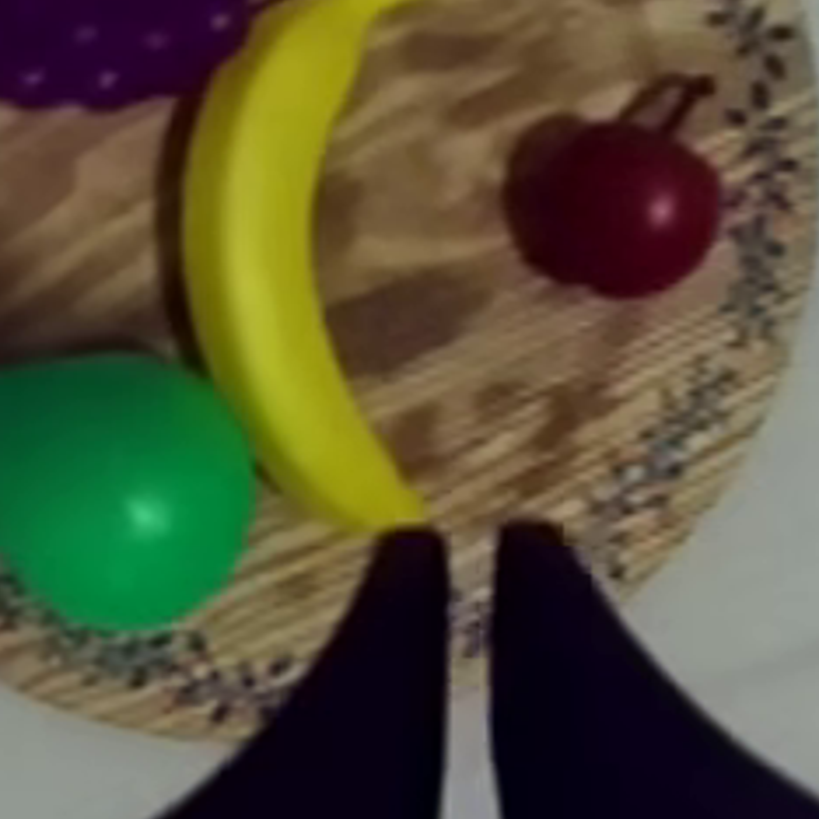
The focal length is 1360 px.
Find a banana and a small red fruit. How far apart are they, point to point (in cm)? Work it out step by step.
Banana: at (285, 85), depth: about 33.7 cm
Small red fruit: at (617, 190), depth: about 35.4 cm
Difference across the image: about 8.9 cm
Depth difference = 35.4 - 33.7 = 1.7 cm
Total distance = sqrt(difference across the image^2 + depth difference^2) = sqrt(8.9^2 + 1.7^2) = 9.1 cm
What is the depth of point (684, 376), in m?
0.405
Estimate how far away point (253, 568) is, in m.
0.376
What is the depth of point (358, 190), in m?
0.379
